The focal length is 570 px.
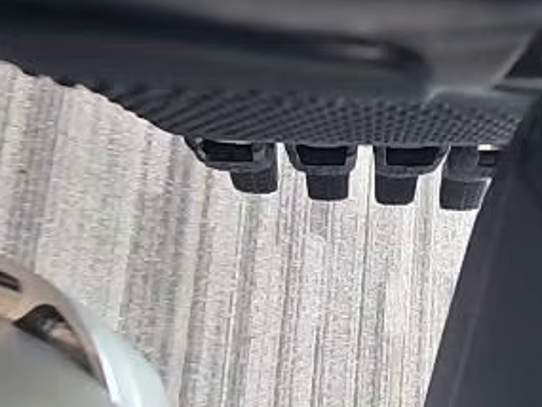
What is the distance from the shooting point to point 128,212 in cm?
61.1

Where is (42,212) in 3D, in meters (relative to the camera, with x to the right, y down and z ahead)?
(-0.210, 0.012, 0.588)

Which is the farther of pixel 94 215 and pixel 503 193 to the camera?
pixel 94 215

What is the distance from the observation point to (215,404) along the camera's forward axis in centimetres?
59.7

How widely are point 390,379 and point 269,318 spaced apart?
172 millimetres

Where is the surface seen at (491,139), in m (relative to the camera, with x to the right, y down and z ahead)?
(0.031, -0.009, 0.076)

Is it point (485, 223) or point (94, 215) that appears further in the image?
point (94, 215)

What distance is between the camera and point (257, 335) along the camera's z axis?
0.626m

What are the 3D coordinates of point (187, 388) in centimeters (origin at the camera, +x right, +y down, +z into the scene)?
(-8.6, 19.2, 59.2)

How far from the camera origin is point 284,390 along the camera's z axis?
621 millimetres

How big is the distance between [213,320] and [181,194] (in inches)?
5.39

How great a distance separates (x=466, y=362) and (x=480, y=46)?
3.0 cm

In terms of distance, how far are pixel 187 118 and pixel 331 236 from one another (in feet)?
1.971

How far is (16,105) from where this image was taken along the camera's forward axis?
0.604 m

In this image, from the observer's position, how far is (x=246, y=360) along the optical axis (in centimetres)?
61.6

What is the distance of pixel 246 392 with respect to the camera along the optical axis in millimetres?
609

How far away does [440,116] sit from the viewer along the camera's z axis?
68 mm

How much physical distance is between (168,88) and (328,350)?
0.612 m

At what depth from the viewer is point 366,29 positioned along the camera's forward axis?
0.050 m

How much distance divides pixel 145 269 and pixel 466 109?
0.567 m
